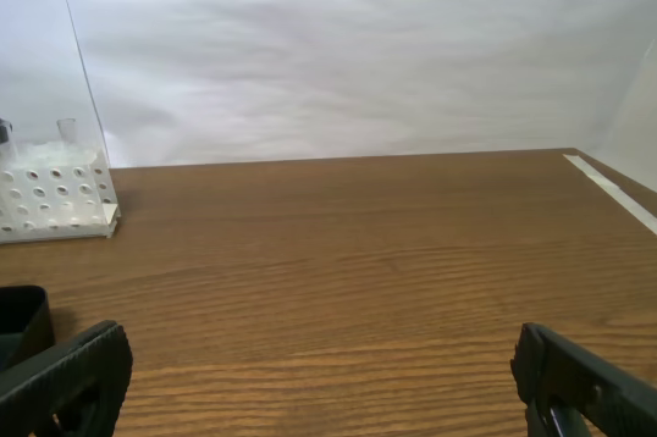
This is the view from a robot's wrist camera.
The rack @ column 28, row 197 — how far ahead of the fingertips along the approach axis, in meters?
about 0.294 meters

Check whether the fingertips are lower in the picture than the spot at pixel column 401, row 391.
no

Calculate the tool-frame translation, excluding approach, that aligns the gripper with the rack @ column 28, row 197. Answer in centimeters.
left by 30.6 centimeters, then down by 9.6 centimeters

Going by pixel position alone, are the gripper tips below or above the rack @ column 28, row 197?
below

